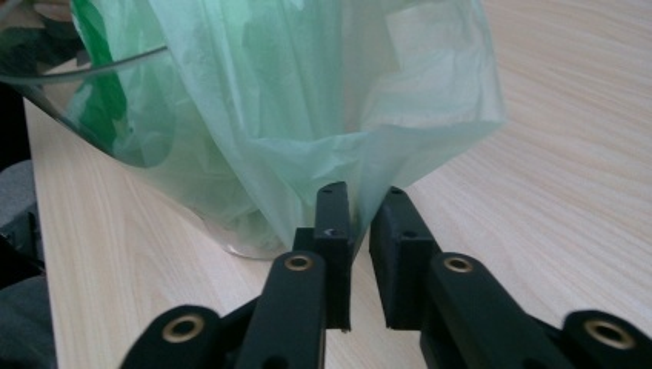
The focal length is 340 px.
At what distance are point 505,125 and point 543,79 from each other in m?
0.064

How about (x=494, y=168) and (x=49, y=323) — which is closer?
(x=494, y=168)

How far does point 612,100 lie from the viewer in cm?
24.7

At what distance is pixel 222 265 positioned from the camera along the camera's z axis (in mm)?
233

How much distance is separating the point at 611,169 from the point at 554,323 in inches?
4.48

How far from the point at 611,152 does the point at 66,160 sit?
47.5 centimetres

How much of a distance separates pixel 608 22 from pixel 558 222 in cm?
22.4

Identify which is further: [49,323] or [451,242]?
[49,323]

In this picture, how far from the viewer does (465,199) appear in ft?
0.739

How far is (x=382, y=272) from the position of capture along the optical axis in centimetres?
8.4

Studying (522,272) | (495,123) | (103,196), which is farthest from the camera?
(103,196)

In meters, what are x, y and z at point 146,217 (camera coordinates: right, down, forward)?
(-0.147, 0.027, 0.274)

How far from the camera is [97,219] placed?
0.934 feet

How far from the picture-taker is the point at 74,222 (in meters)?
0.288

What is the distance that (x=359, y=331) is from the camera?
19.0cm

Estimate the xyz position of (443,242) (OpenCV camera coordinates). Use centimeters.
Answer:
(7.5, 3.7, 21.1)

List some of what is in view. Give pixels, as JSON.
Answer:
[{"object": "bag", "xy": [308, 99]}]

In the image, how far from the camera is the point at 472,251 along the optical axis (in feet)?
0.669
